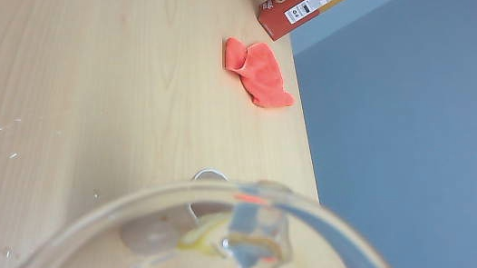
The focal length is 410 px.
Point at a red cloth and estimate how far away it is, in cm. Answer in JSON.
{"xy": [254, 63], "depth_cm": 71.2}
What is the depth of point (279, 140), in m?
0.732
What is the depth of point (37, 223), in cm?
31.9
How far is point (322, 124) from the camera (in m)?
2.229
